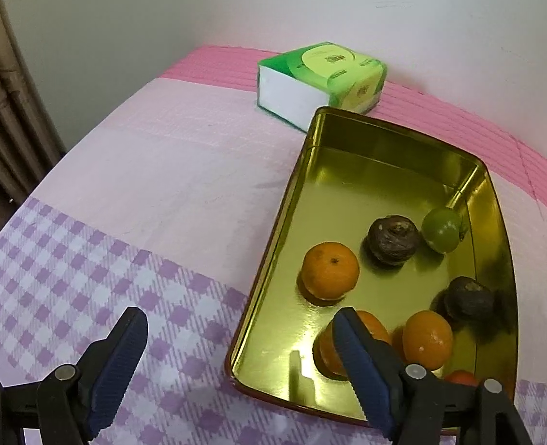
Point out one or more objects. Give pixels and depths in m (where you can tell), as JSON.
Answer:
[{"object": "green tissue pack", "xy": [322, 81], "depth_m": 0.261}, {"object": "green fruit", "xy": [441, 229], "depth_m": 0.208}, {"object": "gold-lined tin tray", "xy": [290, 214]}, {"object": "tablecloth", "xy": [145, 194], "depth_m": 0.244}]

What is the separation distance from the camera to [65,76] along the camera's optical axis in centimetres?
60.7

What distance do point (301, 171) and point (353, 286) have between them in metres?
0.093

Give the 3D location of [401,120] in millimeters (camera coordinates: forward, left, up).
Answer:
(346, -168, 131)

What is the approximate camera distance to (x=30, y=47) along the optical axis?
0.537m

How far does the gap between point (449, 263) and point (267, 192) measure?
0.169 meters

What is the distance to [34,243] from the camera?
0.205 metres

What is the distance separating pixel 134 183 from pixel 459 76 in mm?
473

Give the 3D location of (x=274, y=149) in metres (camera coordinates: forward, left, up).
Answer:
(0.287, -0.002, 0.072)

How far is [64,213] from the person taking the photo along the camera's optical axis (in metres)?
0.226

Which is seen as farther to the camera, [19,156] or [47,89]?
[19,156]

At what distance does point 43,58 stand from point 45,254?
30.23 inches

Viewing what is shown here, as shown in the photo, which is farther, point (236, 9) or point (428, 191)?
point (236, 9)

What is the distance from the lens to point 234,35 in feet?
1.442

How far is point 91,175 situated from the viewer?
256 mm

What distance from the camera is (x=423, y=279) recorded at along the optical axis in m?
0.211

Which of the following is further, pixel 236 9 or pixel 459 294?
pixel 236 9

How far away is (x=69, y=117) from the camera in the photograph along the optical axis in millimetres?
744
